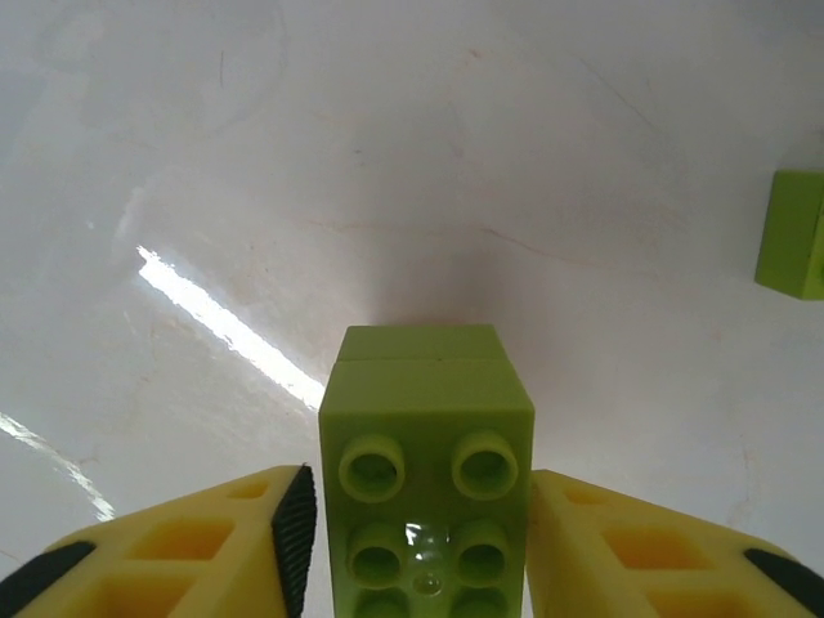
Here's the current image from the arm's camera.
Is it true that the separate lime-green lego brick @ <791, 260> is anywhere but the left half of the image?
yes

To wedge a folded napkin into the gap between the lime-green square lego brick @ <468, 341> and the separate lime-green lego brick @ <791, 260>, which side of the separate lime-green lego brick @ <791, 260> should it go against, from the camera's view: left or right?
left

